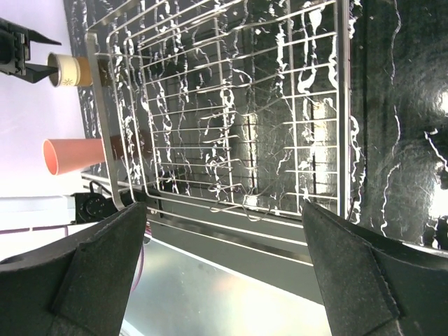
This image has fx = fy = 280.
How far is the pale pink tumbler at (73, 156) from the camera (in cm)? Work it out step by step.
True size ~ 7.4 cm
Edge pixels: (73, 139), (74, 170)
Apparent size = sqrt((74 - 73)**2 + (170 - 139)**2) = 31 px
Distance from the camera = focal length * true size / apparent size = 280 * 7.4 / 31 = 66.8 cm
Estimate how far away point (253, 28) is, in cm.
36.9
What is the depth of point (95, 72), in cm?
45.7
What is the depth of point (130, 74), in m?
0.575
